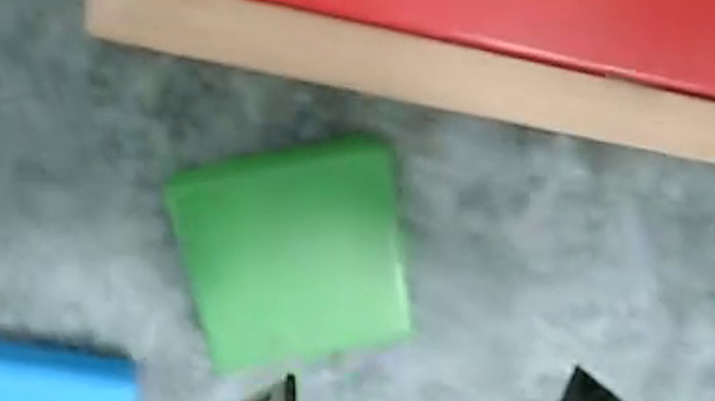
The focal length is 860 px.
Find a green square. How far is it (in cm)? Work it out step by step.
Pixel: (290, 241)
Edges: (187, 275), (398, 232)
Span in the image = sqrt((398 - 187)^2 + (275 - 232)^2) = 215 px
Real span ≈ 3.4 cm
Distance = focal length * real span / span in the image = 860 * 3.4 / 215 = 13.6 cm
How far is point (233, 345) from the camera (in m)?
0.143
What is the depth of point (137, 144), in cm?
13.4
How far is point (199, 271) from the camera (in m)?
0.136
